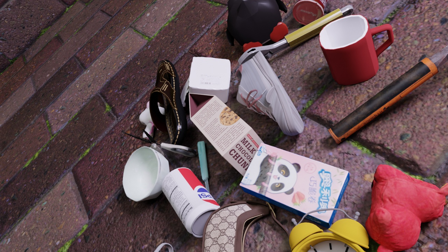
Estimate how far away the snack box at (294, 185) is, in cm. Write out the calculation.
Opposite edges: (248, 165), (340, 202)
Physical size parallel to the image plane: about 16.0 cm
Size in pixels = sqrt((340 - 248)^2 + (202 - 165)^2) = 99 px
Focal length: about 320 px
Depth = focal length * physical size / size in pixels = 320 * 16.0 / 99 = 51.7 cm
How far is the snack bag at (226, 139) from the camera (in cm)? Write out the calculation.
Opposite edges: (189, 94), (252, 157)
Physical size parallel to the image plane: about 18.2 cm
Size in pixels = sqrt((252 - 189)^2 + (157 - 94)^2) = 89 px
Depth = focal length * physical size / size in pixels = 320 * 18.2 / 89 = 65.4 cm
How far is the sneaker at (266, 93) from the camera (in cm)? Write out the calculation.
Opposite edges: (246, 60), (295, 135)
Physical size parallel to the image plane: about 17.7 cm
Size in pixels = sqrt((295 - 246)^2 + (135 - 60)^2) = 90 px
Depth = focal length * physical size / size in pixels = 320 * 17.7 / 90 = 62.9 cm
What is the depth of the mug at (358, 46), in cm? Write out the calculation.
Opposite edges: (319, 39), (394, 39)
Physical size parallel to the image plane: about 13.6 cm
Size in pixels = 394 - 319 = 75 px
Depth = focal length * physical size / size in pixels = 320 * 13.6 / 75 = 58.0 cm
